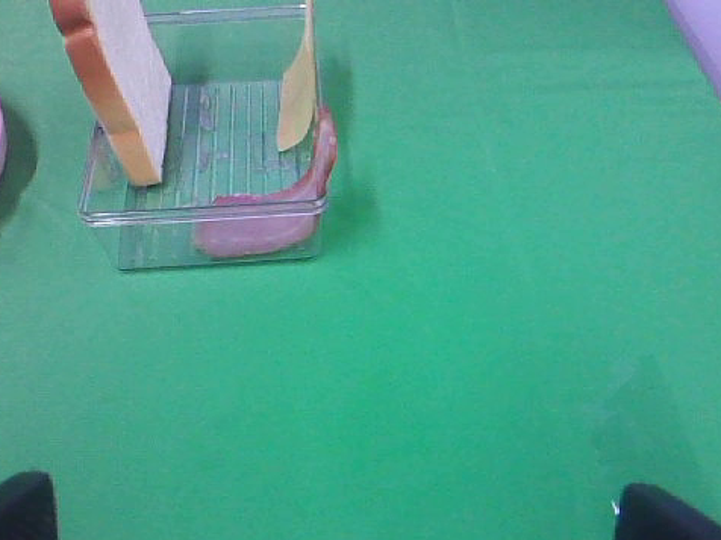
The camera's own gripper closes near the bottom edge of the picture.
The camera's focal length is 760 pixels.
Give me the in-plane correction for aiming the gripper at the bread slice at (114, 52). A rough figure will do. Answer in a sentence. The sideways and vertical offset from the gripper's axis to the bread slice at (114, 52) is 117 millimeters to the left and 69 millimeters up.
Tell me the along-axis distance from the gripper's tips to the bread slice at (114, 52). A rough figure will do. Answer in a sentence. The forward distance from the fingertips along the approach axis to the bread slice at (114, 52) is 348 millimeters.
